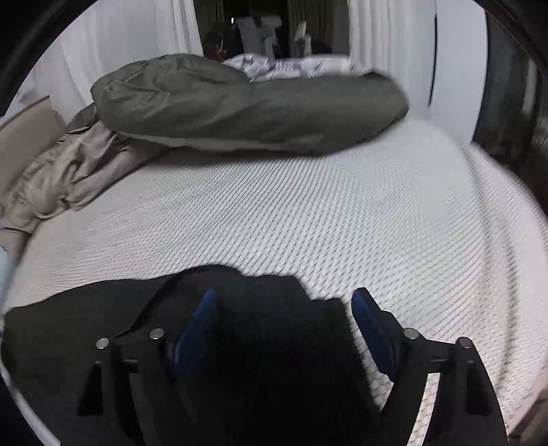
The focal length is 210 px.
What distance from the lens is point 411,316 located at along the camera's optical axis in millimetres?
168

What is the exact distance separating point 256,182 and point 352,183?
0.162 metres

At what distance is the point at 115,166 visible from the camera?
42.9 cm

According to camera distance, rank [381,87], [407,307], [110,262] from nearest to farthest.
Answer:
[407,307]
[110,262]
[381,87]

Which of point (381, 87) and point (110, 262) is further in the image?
point (381, 87)

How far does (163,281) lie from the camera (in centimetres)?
21.1

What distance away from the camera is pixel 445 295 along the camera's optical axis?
17.2 centimetres

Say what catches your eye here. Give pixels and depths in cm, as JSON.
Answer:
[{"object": "dark grey-green duvet", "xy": [247, 106], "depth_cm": 29.6}]

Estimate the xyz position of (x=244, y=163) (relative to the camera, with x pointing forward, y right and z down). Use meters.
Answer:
(0.396, -0.074, -0.137)

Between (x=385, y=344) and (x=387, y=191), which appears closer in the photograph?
(x=385, y=344)

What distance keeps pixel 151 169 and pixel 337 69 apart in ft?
3.725

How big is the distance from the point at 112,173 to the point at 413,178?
0.743 meters

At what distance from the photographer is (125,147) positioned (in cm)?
41.4

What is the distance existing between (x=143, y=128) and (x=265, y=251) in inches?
14.03

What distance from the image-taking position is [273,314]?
0.177m

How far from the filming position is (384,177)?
0.331 m

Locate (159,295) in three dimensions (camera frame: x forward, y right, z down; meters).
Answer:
(0.193, -0.134, 0.070)

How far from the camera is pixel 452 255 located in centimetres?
20.4
